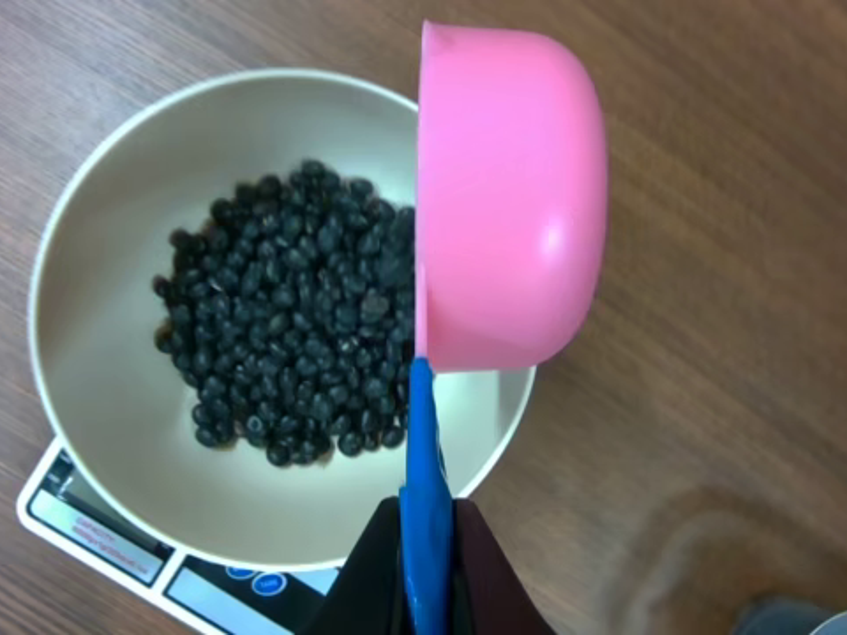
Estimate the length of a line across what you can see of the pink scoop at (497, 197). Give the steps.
True span ≈ 3.8 cm
Edges: (419, 197), (606, 197)
Span in pixels = 606 - 419 = 187 px
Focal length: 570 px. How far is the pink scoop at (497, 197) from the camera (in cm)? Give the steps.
Depth = focal length * true span / span in pixels = 570 * 3.8 / 187 = 11.6 cm
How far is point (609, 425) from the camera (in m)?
0.30
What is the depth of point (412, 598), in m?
0.07
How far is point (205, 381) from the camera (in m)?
0.23
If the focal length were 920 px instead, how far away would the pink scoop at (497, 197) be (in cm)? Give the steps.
Depth = focal length * true span / span in pixels = 920 * 3.8 / 187 = 18.7 cm
